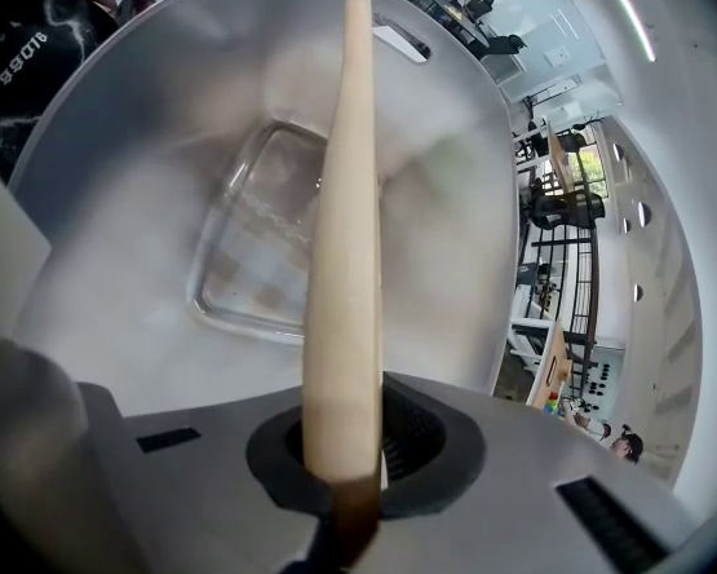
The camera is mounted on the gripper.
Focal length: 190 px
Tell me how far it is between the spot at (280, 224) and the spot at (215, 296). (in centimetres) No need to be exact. 13
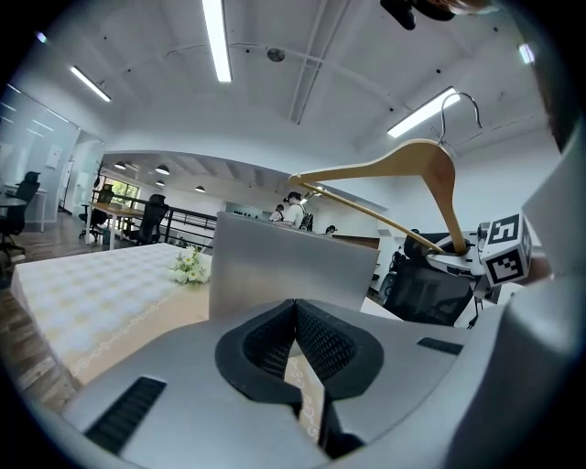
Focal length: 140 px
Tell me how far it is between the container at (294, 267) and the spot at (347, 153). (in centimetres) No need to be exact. 405
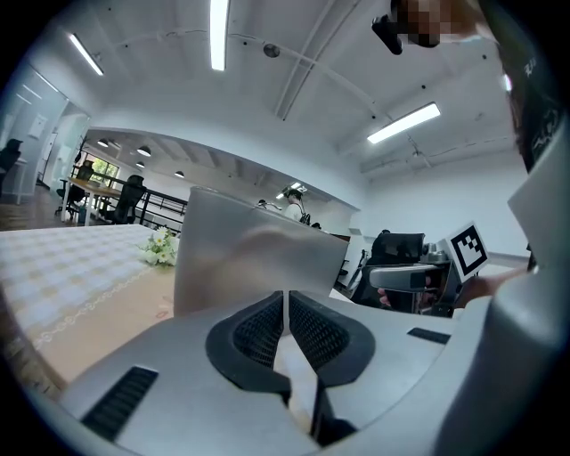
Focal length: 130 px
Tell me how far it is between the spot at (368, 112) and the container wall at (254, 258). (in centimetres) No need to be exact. 363
